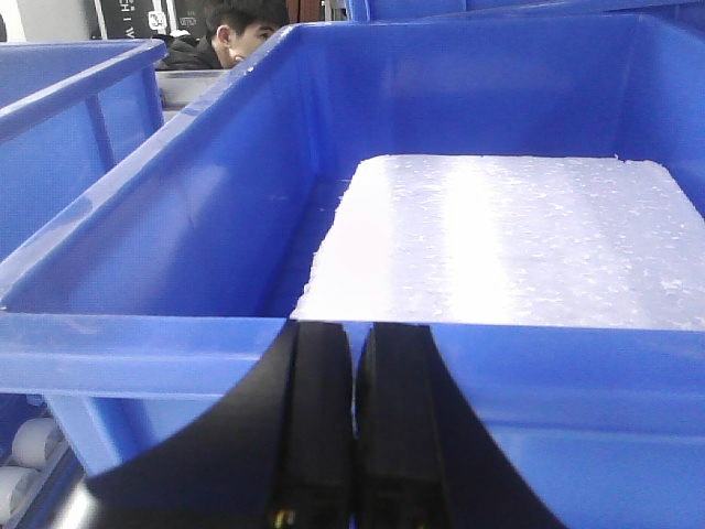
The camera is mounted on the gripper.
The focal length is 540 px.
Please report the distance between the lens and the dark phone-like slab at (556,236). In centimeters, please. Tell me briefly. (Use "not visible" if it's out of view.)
not visible
